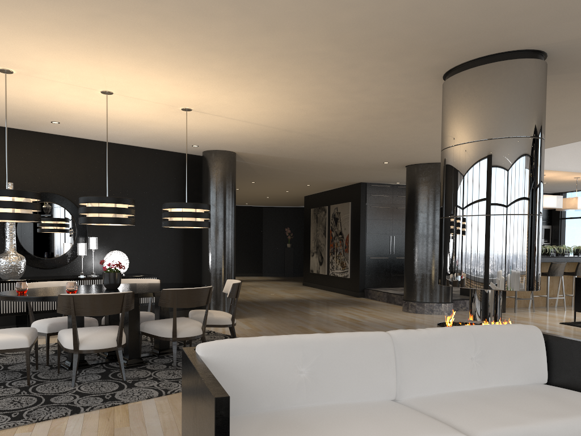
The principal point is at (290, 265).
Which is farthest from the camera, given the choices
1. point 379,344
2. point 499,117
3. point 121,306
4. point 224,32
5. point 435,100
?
point 435,100

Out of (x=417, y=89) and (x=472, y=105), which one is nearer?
(x=472, y=105)

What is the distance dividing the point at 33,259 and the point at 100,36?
4103mm

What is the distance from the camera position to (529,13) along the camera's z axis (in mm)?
3223

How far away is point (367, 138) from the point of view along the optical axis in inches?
276

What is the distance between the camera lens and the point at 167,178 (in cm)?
811

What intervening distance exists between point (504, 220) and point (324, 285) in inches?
396

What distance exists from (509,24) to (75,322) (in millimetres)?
3990

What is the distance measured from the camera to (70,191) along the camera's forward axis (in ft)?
23.3

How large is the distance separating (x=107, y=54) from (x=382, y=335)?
318 centimetres

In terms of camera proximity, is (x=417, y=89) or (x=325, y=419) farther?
(x=417, y=89)

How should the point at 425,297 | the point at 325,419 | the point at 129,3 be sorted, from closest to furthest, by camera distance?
the point at 325,419 < the point at 129,3 < the point at 425,297

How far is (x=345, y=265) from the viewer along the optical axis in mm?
12558

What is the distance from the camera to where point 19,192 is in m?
4.28

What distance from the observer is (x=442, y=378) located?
254 centimetres

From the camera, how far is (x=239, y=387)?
7.18 ft

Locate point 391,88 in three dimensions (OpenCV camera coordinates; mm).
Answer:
(961, -1695, 4778)

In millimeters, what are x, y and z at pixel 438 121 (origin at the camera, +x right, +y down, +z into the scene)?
(1774, -1737, 6011)

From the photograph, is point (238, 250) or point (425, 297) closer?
point (425, 297)

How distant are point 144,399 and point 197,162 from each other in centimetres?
534

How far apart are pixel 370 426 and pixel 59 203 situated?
20.7ft

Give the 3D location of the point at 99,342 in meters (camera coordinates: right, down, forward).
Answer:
(-1.66, 0.66, 4.33)

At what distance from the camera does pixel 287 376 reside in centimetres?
228
